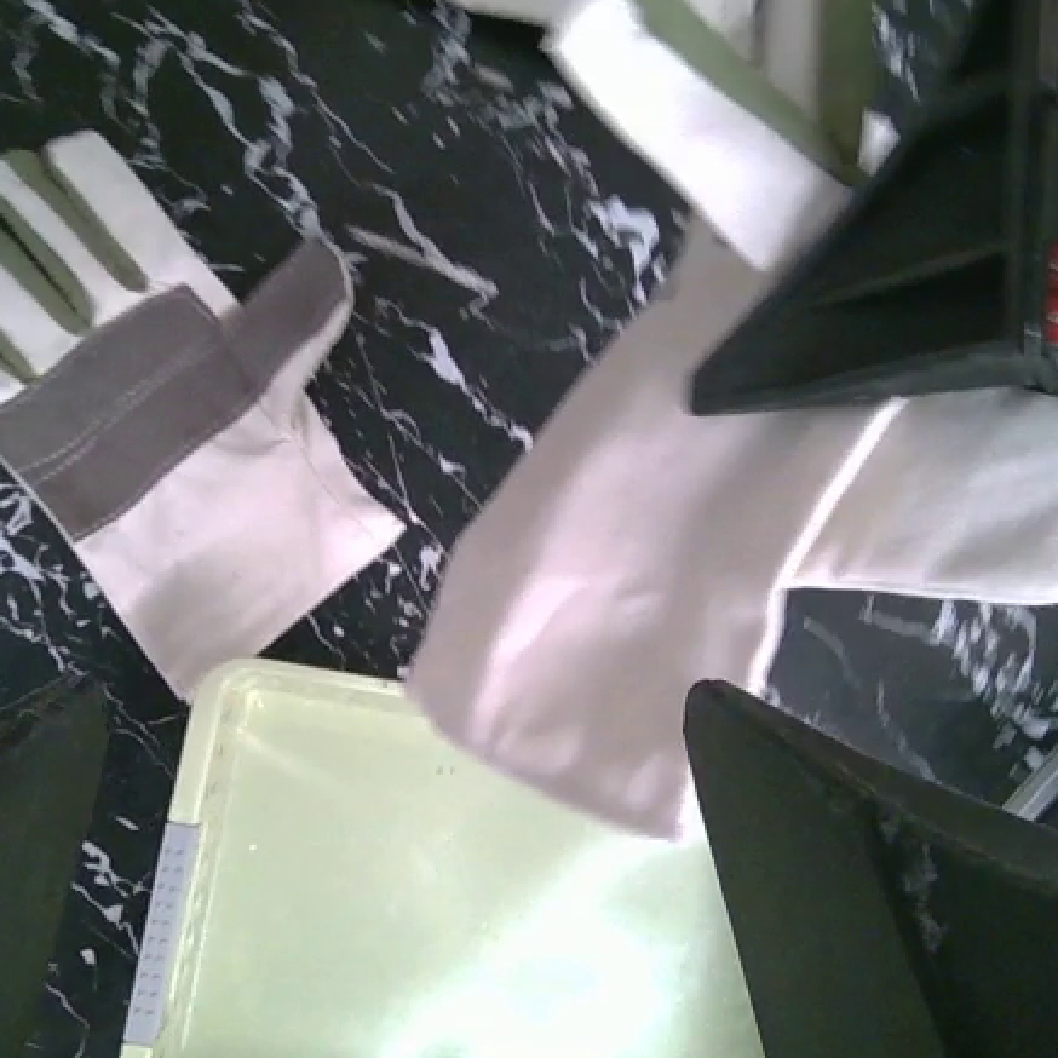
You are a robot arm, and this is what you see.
More than 6 in wide: is that true of the grey strip at pixel [165, 376]?

Nope.

longest dimension the grey strip at pixel [165, 376]

I'd guess 6.9 in.

